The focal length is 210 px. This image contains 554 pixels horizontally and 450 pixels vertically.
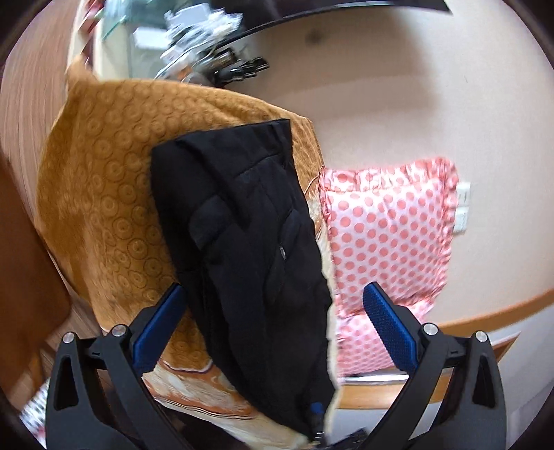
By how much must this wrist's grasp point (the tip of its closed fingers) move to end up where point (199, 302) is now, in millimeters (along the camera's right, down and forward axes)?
(-42, 7, -25)

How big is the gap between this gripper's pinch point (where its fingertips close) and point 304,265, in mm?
100

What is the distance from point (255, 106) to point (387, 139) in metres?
0.521

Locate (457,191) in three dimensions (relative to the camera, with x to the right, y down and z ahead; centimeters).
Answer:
(61.9, -12.0, 52.3)

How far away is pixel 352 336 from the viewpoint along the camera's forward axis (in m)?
0.716

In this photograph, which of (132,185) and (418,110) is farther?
(418,110)

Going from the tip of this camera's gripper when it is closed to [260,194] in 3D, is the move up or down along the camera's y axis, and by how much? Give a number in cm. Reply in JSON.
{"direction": "up", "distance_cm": 5.7}

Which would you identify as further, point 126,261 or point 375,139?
point 375,139

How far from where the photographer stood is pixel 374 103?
519 millimetres

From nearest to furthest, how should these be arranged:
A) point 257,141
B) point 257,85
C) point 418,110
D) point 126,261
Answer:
1. point 126,261
2. point 257,141
3. point 418,110
4. point 257,85

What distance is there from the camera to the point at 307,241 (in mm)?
251

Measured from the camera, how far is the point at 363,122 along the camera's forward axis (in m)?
0.557

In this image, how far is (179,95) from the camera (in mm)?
106

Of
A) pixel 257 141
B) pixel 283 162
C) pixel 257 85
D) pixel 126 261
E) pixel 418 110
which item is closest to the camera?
pixel 126 261

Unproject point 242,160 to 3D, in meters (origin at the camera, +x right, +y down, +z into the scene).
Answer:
(-0.024, -0.046, 0.142)

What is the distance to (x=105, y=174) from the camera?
7.0 cm

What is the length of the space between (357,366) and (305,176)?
0.844 m

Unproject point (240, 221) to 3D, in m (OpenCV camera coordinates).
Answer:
(-0.020, -0.003, 0.117)

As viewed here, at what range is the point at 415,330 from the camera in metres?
0.063

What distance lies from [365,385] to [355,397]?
160mm

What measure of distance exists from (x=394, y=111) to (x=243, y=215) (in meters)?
0.644

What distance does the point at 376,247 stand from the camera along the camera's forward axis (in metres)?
0.572

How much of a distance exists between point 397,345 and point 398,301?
809 mm

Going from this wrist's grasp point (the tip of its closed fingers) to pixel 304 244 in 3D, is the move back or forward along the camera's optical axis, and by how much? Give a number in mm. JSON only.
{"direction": "forward", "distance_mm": 108}

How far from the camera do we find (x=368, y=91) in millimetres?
508

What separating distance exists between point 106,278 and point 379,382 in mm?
2405

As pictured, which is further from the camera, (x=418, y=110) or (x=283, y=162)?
(x=418, y=110)
